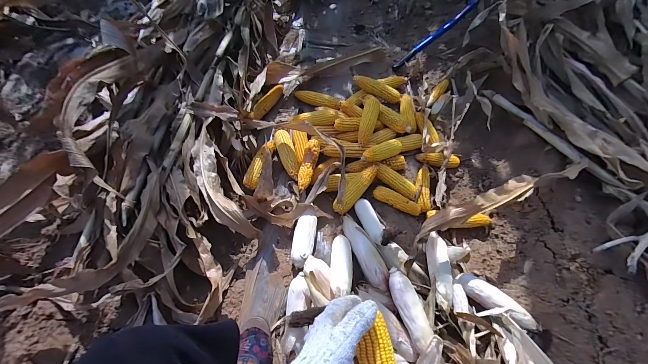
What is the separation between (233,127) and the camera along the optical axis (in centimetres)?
96.7

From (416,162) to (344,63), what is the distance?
538mm

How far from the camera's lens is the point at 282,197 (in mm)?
860

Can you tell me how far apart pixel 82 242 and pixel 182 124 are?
16.41 inches

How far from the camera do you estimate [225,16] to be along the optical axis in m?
1.14

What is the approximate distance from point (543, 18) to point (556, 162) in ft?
1.57

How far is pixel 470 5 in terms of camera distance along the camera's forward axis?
1.16 meters

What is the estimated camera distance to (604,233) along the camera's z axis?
73.0cm

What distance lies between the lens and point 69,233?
782mm

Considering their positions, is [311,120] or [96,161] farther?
[311,120]

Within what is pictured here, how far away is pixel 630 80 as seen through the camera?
0.82 meters

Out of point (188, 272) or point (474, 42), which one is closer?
point (188, 272)

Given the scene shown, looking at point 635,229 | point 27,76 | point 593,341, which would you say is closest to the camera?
point 593,341

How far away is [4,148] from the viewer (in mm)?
1011

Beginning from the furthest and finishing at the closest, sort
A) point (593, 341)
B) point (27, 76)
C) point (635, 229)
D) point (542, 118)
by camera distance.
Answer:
1. point (27, 76)
2. point (542, 118)
3. point (635, 229)
4. point (593, 341)

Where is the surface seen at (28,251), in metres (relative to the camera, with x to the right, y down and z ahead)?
(-0.852, 0.200, 0.800)

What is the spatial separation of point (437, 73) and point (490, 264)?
0.79 meters

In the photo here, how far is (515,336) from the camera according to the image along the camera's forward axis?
0.58m

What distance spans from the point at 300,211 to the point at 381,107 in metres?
0.47

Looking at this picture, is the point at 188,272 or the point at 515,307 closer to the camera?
the point at 515,307

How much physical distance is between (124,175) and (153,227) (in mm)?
188

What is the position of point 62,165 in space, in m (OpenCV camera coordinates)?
(-0.670, -0.041, 0.710)

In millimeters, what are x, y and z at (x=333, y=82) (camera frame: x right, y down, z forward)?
(40, -418, 1161)
